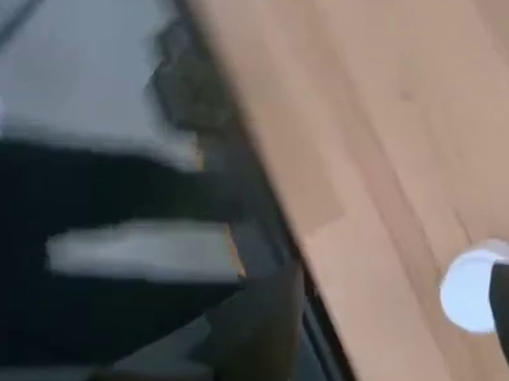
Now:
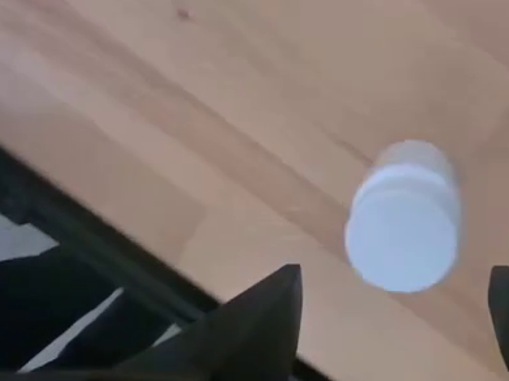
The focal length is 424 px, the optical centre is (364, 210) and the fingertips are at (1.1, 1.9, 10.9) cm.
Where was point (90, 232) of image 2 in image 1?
[259, 184]
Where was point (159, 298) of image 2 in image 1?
[276, 249]
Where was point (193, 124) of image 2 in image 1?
[372, 161]
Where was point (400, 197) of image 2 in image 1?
[482, 272]
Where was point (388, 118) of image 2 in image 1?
[498, 221]
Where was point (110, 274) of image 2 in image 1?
[251, 213]
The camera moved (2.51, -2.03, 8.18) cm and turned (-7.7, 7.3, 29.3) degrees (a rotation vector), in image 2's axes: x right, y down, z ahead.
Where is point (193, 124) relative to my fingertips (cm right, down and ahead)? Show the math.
Match in image 1: (372, 161)
Lens distortion: small
With the camera's turn undone = (372, 161) rotated by (7.7, -7.3, -29.3) degrees = (279, 120)
Shift in x = 279 - 193 = 86 px
Pixels from centre = 279 - 364 = -85 px
Depth = (focal length × move right - pixels from centre × move ahead) / shift = (424 × 2.51 - (-85) × 8.18) / 86 = (1064.24 - (-695.3)) / 86 = 1759.54 / 86 = 20.5 cm
Right of the camera = (x - centre x) × depth / focal length = (193 - 364) × 20.5 / 424 = -8.3 cm
Down from the camera = (y - centre y) × depth / focal length = (124 - 210) × 20.5 / 424 = -4.2 cm
Offset = (right, down, depth) - fingertips = (-8.3, -4.2, 20.5) - (1.1, 1.9, 10.9) = (-9.4, -6.1, 9.6) cm
Between the fingers? no
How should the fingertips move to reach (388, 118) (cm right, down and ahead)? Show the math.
Match in image 1: (498, 221)
Lens distortion: small
With the camera's turn undone = (498, 221) rotated by (7.7, -7.3, -29.3) degrees = (419, 114)
Shift in x = 419 - 388 = 31 px
Pixels from centre = 419 - 364 = 55 px
Depth = (focal length × move right - pixels from centre × move ahead) / shift = (424 × 2.51 - 55 × 8.18) / 31 = (1064.24 - 449.9) / 31 = 614.34 / 31 = 19.8 cm
Right of the camera = (x - centre x) × depth / focal length = (388 - 364) × 19.8 / 424 = 1.1 cm
Down from the camera = (y - centre y) × depth / focal length = (118 - 210) × 19.8 / 424 = -4.3 cm
Offset = (right, down, depth) - fingertips = (1.1, -4.3, 19.8) - (1.1, 1.9, 10.9) = (0.0, -6.2, 8.9) cm
Between the fingers? no
